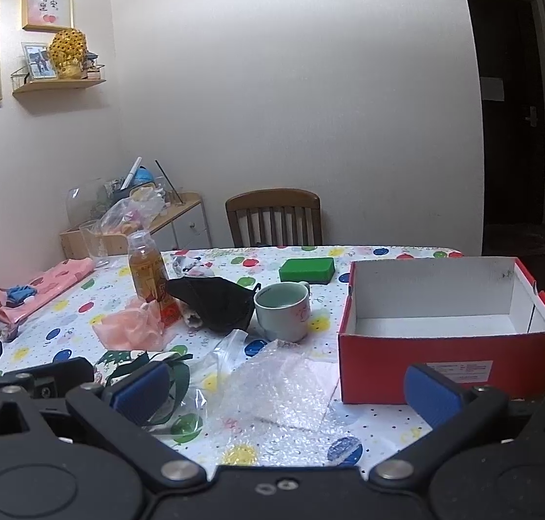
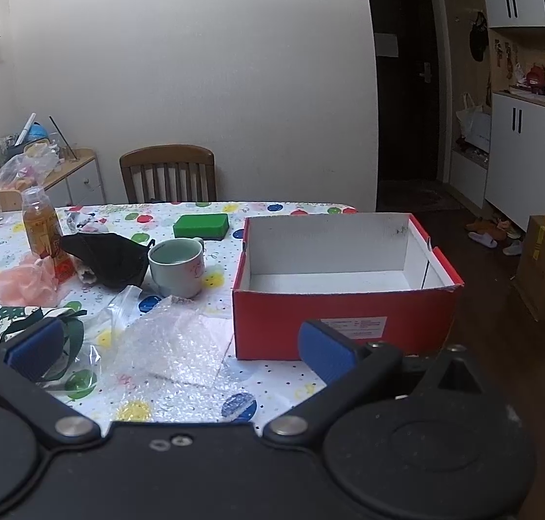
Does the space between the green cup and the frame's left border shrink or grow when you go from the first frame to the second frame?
shrink
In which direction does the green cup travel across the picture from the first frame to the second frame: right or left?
left
